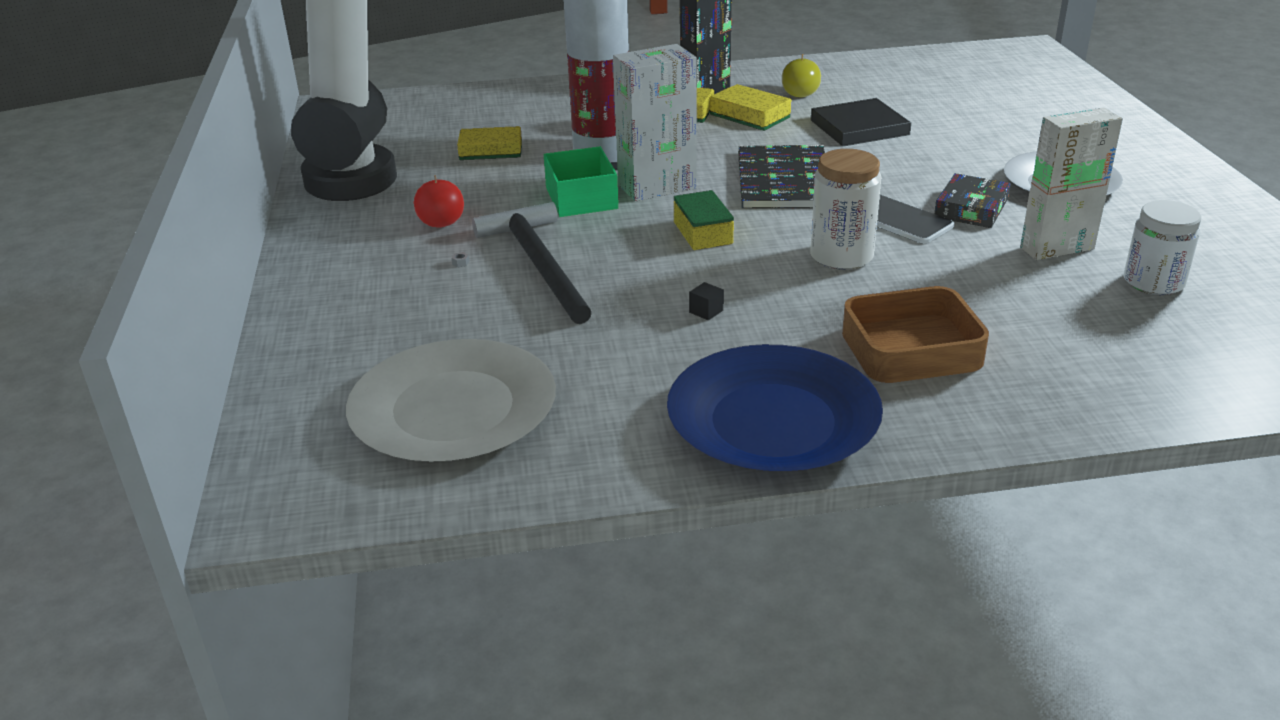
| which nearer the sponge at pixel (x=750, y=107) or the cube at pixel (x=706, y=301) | The cube. |
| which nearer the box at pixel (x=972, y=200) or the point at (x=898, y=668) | The box at pixel (x=972, y=200). |
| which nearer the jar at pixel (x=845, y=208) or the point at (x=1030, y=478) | The point at (x=1030, y=478). |
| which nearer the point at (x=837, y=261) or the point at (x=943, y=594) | The point at (x=837, y=261). |
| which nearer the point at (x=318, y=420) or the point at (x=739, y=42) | The point at (x=318, y=420). |
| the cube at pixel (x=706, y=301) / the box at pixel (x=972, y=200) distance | 1.4 ft. |
